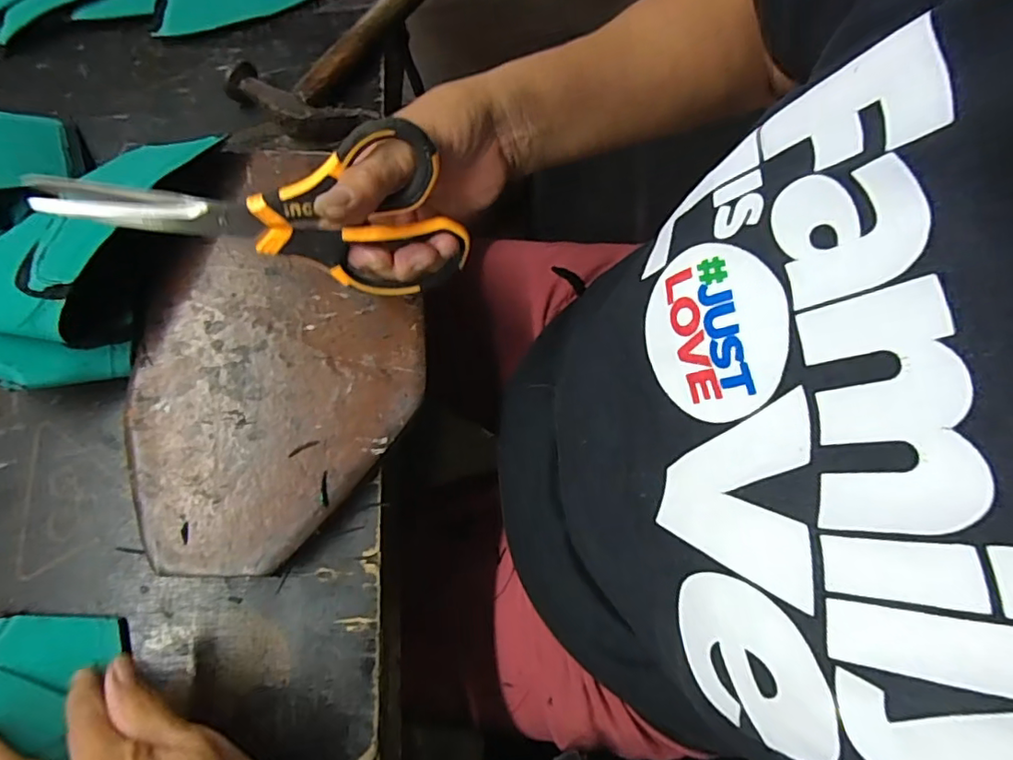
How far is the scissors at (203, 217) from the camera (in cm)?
28.7
